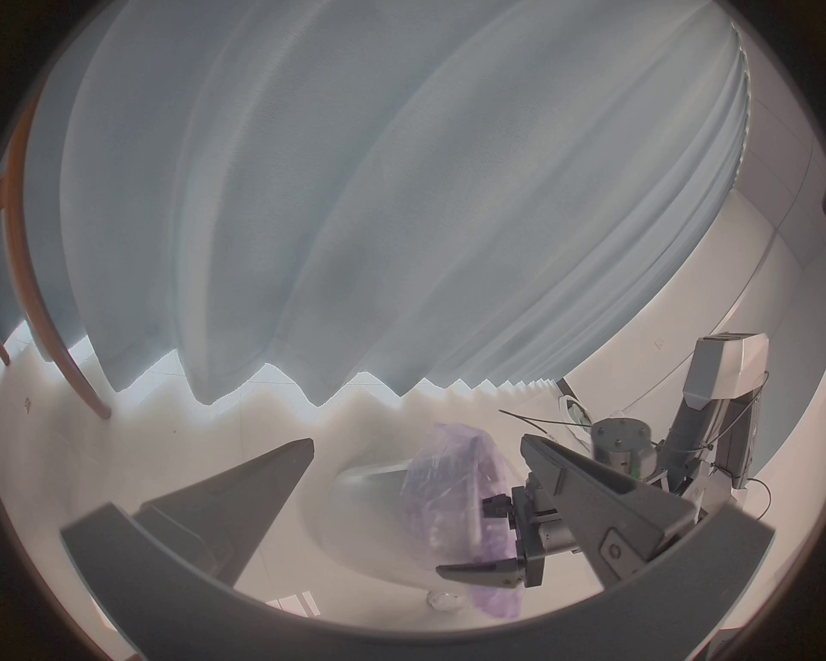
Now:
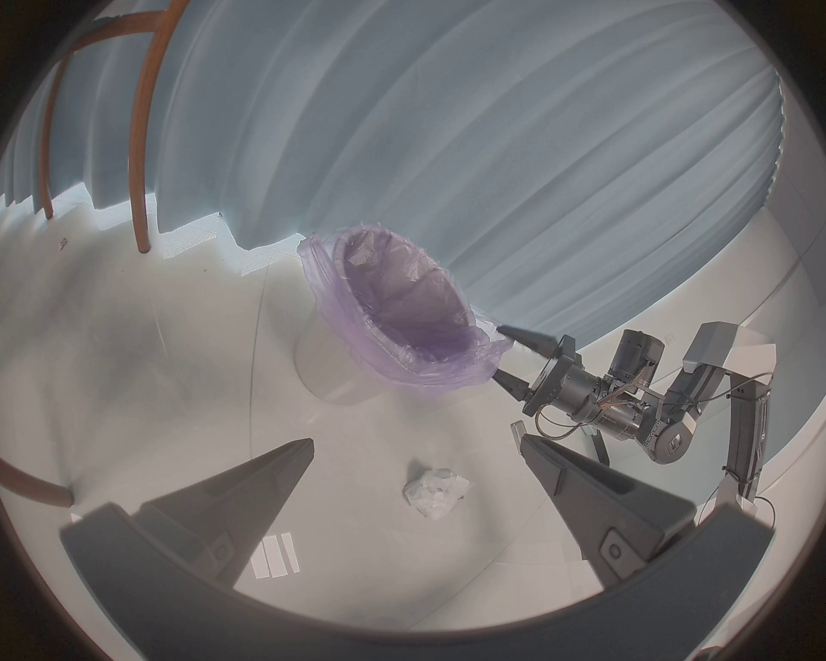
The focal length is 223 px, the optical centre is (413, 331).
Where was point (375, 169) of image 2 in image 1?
[337, 287]
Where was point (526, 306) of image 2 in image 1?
[521, 361]
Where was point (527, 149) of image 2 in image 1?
[516, 224]
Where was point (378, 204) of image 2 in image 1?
[348, 328]
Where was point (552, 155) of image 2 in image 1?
[544, 226]
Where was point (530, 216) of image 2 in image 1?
[520, 288]
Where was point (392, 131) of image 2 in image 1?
[349, 238]
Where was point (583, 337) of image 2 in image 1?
[579, 361]
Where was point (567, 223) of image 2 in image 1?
[559, 284]
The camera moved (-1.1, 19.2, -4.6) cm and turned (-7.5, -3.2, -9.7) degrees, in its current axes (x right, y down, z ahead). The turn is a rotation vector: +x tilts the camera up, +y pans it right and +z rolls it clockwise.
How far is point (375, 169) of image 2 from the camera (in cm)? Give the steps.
In image 1: (337, 287)
Lens distortion: too large to triangulate
Depth ≈ 38.2 cm
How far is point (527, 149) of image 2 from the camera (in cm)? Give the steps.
In image 1: (516, 224)
Lens distortion: too large to triangulate
Depth ≈ 36.5 cm
